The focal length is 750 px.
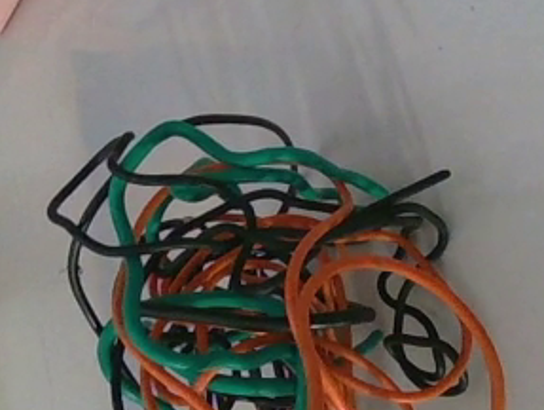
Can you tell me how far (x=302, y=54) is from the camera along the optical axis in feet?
0.599

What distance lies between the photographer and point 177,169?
0.257 metres

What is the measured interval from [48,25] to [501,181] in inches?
12.51

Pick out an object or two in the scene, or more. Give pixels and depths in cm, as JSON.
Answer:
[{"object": "knot", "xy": [277, 306], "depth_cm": 13.4}]

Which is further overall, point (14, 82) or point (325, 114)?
point (14, 82)

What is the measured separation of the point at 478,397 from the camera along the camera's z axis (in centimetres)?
13.9

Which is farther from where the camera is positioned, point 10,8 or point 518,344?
point 10,8

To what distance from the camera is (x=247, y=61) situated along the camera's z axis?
20.7 centimetres

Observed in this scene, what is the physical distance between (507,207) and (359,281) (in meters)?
0.047

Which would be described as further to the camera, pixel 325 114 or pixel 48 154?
pixel 48 154

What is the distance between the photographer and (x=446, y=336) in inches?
5.75

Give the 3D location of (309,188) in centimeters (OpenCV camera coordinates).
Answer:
(0.8, -0.3, 15.7)

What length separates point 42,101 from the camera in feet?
1.380

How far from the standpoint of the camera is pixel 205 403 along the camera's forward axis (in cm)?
13.7

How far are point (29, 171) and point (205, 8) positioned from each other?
27.5 cm

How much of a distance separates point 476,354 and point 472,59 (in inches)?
2.15

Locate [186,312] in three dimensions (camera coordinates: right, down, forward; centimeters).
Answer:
(-1.5, 1.9, 13.3)

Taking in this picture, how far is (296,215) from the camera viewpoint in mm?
152
